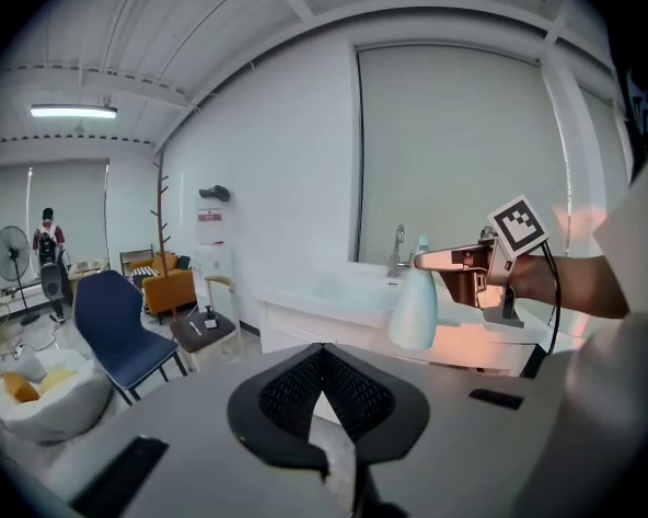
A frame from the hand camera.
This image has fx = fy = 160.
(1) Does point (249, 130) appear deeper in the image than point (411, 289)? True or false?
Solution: True
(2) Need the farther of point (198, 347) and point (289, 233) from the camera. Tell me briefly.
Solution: Point (289, 233), by depth.
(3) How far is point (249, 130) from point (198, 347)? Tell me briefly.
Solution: Best guess: 165.2 cm.
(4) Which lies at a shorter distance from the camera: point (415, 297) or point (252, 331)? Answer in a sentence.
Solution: Point (415, 297) is the nearer one.
